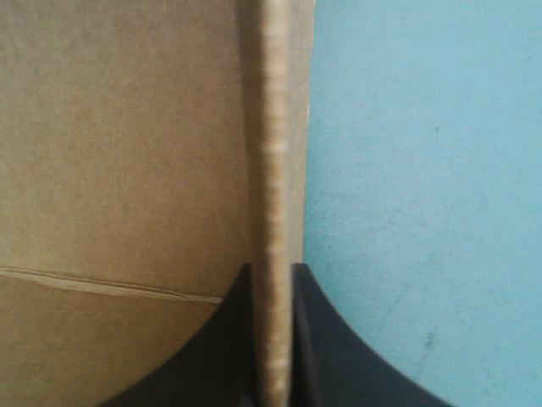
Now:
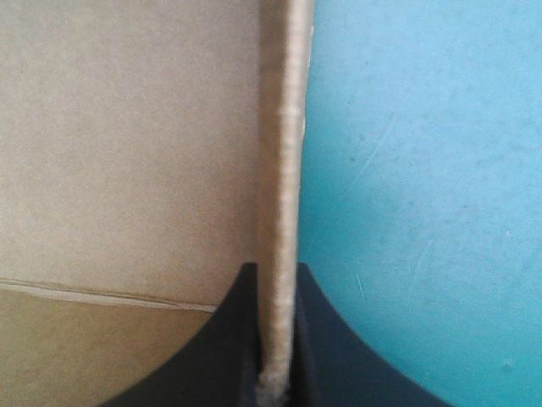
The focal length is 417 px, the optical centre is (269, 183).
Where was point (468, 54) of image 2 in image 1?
[370, 165]
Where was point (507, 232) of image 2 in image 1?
[385, 274]
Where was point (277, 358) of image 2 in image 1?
moved
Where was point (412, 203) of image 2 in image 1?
[330, 245]
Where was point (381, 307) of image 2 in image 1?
hidden
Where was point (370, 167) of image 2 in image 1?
[309, 219]
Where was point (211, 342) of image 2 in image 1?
on the gripper
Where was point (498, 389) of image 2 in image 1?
hidden
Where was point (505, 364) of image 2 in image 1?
hidden
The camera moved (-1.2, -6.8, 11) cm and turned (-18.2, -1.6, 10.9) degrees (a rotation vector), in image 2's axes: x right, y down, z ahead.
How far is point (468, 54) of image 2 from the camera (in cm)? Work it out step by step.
Same point in image 1: (370, 165)
Lens distortion: small
With the camera's turn undone = (370, 165) rotated by (18.2, 1.6, -10.9) degrees = (372, 3)
Parallax in x = 372 − 468 = -96 px
Pixels from centre = 372 − 269 = 103 px
Depth = (focal length × move right − pixels from centre × move ahead) / parallax = (417 × (-1.2) − 103 × 11) / (-96) = (-500.4 − 1133) / (-96) = -1633.4 / (-96) = 17.0 cm
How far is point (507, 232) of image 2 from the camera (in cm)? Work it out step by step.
Same point in image 1: (385, 274)
Lens distortion: small
With the camera's turn undone = (385, 274) rotated by (18.2, 1.6, -10.9) degrees = (399, 116)
Parallax in y = 116 − 232 = -116 px
Pixels from centre = 116 − 183 = -67 px
Depth = (focal length × move down − pixels from centre × move ahead) / parallax = (417 × (-6.8) − (-67) × 11) / (-116) = (-2835.6 − (-737)) / (-116) = -2098.6 / (-116) = 18.1 cm
